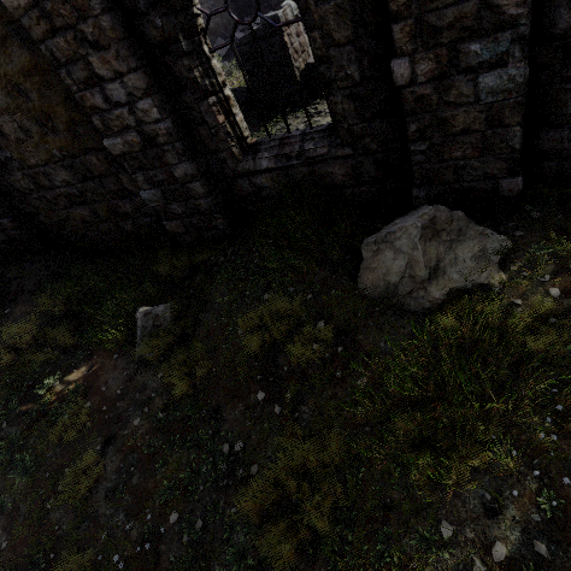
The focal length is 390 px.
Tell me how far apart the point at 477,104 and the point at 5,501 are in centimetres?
772

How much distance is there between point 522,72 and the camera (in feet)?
12.8

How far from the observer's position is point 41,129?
721cm

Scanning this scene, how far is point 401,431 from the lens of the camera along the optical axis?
10.5ft

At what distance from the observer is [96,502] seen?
200 inches

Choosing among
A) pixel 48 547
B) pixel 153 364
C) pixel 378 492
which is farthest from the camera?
pixel 153 364

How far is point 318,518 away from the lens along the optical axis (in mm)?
3346

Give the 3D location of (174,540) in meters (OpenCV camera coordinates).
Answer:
(-1.23, 2.87, 4.34)

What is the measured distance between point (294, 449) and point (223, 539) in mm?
1282

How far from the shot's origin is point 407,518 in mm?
3153

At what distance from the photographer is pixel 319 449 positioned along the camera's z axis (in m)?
3.66

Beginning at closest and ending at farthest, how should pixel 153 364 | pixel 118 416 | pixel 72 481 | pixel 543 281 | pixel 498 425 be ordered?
pixel 498 425, pixel 543 281, pixel 72 481, pixel 118 416, pixel 153 364

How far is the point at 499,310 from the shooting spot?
4.03m

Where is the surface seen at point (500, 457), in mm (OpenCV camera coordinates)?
(1837, 1466, 3094)

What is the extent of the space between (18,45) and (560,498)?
8556 mm

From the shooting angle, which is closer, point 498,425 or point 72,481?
point 498,425

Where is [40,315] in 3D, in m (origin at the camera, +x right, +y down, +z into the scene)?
(-4.78, 0.60, 7.99)

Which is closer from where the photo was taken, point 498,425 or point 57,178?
point 498,425

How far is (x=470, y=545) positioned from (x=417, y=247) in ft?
9.78

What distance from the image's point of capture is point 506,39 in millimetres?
3794

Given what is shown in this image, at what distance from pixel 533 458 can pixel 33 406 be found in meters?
7.15

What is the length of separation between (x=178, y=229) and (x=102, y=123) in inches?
81.0

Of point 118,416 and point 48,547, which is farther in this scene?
point 118,416
